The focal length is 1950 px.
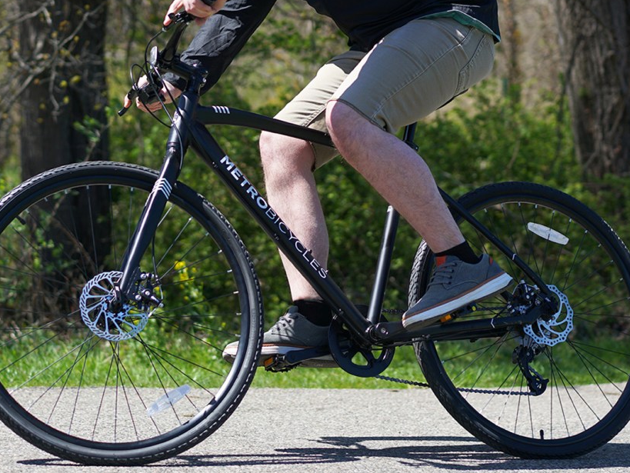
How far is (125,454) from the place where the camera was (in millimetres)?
5658

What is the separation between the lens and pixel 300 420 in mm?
7566

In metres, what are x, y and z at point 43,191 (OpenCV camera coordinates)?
(-0.79, -0.13, 5.65)

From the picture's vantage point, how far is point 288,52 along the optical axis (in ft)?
57.4

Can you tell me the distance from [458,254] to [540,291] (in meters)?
0.56

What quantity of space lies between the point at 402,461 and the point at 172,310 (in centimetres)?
123

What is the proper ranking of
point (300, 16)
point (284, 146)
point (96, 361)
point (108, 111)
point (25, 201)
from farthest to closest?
point (300, 16), point (108, 111), point (96, 361), point (284, 146), point (25, 201)

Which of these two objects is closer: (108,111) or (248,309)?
(248,309)

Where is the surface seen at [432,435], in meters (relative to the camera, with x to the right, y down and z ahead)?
(0.44, 0.75, 7.32)

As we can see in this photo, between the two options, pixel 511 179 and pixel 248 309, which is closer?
pixel 248 309

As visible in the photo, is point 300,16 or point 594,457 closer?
point 594,457

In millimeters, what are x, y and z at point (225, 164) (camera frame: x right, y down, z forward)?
(-285, -231, 6213)

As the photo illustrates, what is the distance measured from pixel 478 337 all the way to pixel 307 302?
0.63m

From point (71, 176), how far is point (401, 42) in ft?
3.99

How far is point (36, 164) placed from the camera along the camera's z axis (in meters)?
14.1

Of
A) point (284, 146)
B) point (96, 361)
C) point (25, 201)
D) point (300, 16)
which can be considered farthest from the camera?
point (300, 16)

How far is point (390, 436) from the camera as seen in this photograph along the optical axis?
23.6ft

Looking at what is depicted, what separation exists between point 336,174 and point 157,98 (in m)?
10.1

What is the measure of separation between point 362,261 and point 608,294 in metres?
2.72

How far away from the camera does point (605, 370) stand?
12.0 m

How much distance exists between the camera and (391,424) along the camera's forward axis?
7629 mm

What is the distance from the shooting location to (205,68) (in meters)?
6.60

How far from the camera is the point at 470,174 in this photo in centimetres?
1810
